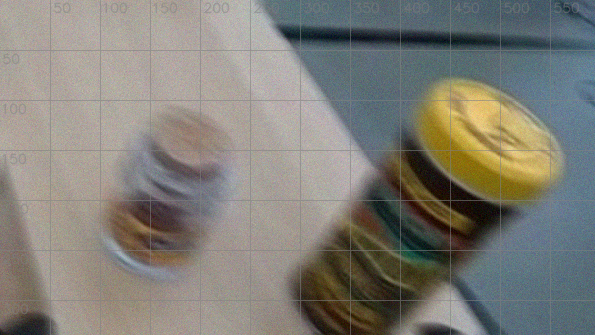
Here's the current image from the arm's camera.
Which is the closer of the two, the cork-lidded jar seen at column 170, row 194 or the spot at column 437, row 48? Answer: the cork-lidded jar seen at column 170, row 194
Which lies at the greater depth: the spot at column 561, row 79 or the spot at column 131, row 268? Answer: the spot at column 561, row 79
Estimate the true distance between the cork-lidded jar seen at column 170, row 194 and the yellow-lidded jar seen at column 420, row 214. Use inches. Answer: 3.4 in
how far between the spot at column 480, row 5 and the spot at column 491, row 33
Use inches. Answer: 7.5 in
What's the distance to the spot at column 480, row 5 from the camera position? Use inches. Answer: 118.2 in
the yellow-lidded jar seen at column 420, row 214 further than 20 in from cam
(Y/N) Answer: N
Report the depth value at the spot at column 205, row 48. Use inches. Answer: 16.0 in
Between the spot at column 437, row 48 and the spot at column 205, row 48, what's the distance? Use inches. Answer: 89.5 in
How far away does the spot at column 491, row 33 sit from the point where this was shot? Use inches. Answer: 112.8 in
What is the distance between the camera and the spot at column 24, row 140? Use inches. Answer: 11.8 in
